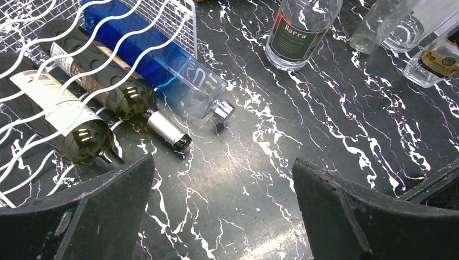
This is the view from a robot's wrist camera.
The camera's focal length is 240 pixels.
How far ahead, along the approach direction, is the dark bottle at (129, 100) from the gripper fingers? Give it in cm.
17.6 cm
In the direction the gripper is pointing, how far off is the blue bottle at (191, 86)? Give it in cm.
19.7 cm
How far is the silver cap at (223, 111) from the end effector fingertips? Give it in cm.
22.5 cm
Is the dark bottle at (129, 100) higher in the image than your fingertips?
yes
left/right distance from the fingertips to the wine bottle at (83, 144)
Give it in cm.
19.2 cm left
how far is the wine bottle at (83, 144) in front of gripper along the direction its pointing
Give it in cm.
10.9 cm
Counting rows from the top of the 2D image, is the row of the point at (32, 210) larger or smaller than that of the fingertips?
larger
